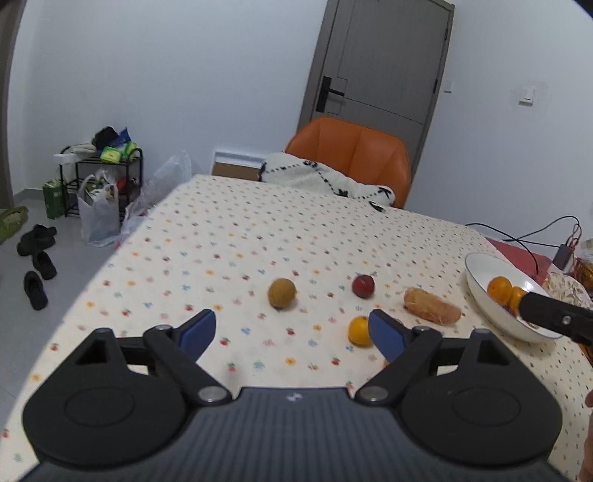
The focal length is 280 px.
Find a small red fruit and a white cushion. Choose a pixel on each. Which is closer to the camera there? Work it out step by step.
Small red fruit: pixel (363, 285), depth ≈ 28.6 cm
White cushion: pixel (322, 177), depth ≈ 91.7 cm
Comparison: 28.6 < 91.7
Answer: small red fruit
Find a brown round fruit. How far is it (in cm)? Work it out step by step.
Pixel: (282, 293)
Opposite edges: (282, 277), (282, 309)
Apparent size = 309 - 277 = 32 px
Physical size ≈ 2.9 cm
Depth = focal length * physical size / apparent size = 280 * 2.9 / 32 = 25.4 cm
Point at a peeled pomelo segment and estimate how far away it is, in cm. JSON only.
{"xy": [432, 307], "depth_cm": 26.1}
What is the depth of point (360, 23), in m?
1.279
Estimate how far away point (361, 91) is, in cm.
152.5
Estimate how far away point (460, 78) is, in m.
1.260
